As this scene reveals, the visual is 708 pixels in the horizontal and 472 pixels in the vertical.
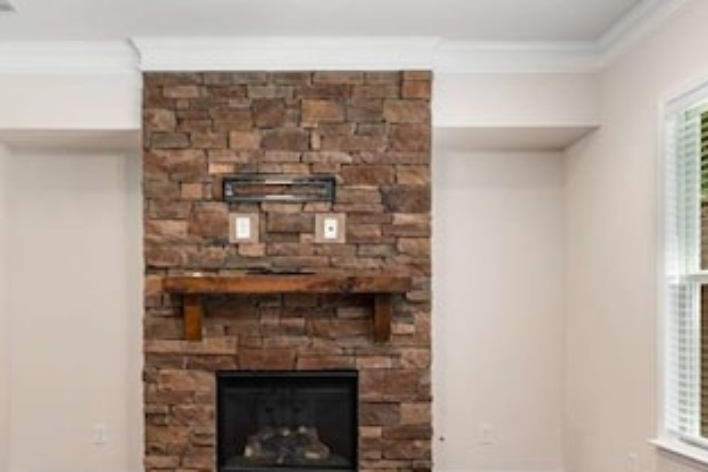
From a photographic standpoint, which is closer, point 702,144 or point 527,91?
point 702,144

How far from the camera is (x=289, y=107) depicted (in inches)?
169

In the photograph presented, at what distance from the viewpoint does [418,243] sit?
4316 mm

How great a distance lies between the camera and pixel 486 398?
483 centimetres

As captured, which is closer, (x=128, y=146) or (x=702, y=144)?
(x=702, y=144)

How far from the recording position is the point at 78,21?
3886 millimetres

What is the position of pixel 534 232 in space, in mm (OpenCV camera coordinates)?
(1264, 2, 5015)

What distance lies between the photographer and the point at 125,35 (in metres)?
4.09

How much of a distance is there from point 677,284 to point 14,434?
4297mm

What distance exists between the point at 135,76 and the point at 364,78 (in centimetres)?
145

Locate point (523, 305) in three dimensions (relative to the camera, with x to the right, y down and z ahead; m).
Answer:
(1.19, 0.52, 4.94)

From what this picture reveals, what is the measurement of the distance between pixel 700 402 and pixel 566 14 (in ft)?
7.34

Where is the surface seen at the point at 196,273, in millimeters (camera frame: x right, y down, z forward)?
(-995, 240, 4103)

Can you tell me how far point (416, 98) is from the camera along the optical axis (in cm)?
441

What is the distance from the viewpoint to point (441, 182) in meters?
5.00

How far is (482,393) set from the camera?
483 cm

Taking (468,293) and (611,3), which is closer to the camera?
(611,3)

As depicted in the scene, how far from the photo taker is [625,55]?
4.32 m

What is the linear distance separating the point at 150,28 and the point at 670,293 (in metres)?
3.26

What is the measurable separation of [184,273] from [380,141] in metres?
1.48

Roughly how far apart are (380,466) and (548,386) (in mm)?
1481
